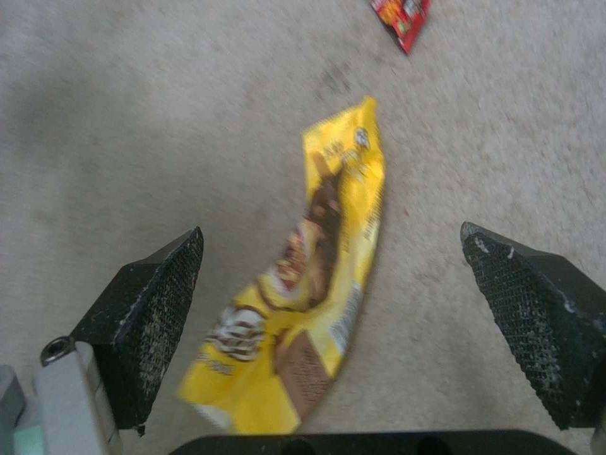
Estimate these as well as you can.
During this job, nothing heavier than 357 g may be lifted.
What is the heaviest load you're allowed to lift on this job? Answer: The heaviest load I may lift is 357 g.
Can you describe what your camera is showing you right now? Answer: I'm looking down at a pale grey, speckled surface with a bent yellow snack wrapper with brown pictures lying on it. My two dark, textured gripper fingers are on either side of the view, and part of a small red packet shows at the top edge.
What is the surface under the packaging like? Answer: Pale grey and speckled
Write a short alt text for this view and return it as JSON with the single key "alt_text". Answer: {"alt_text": "A yellow snack wrapper on a grey surface between two black gripper fingers, with part of a red packet at the top"}
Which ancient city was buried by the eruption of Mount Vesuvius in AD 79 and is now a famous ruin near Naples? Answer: That city was Pompeii.
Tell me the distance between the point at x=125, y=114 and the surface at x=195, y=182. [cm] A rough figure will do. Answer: About 9 cm.
